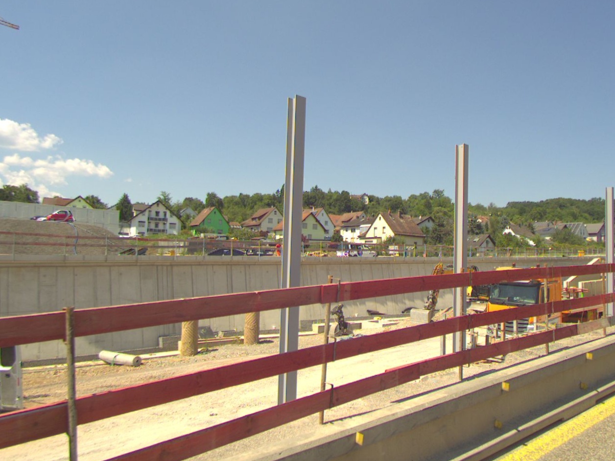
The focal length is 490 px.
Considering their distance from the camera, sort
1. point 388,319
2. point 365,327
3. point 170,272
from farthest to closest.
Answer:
point 388,319 > point 365,327 > point 170,272

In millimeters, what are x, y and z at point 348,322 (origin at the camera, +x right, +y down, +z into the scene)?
(2802, 6024, 33080)

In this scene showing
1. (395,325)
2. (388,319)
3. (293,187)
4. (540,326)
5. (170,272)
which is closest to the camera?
(293,187)

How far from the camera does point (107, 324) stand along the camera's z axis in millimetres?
26414

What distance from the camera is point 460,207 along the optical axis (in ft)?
37.1

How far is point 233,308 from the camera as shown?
1255 inches

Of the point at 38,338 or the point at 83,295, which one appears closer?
the point at 38,338

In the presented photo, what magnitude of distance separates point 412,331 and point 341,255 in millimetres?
10532

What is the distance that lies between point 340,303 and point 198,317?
9.31m

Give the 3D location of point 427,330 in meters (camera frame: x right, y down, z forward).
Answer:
(7.31, 5.86, 29.51)

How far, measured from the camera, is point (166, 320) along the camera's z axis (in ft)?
94.7

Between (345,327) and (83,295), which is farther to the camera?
(345,327)

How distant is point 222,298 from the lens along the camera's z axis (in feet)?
103

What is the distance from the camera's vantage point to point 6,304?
77.0 ft

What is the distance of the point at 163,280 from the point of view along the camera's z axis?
1152 inches

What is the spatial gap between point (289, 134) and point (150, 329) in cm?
2290

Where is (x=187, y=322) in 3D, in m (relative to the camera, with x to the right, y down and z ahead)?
(-6.59, 4.87, 26.78)

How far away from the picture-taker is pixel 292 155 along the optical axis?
802cm

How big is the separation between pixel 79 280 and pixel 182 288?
6.04 meters

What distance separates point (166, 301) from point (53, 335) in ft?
21.1

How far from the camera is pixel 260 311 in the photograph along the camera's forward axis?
33.0 metres

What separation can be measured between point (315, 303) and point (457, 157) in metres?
25.5
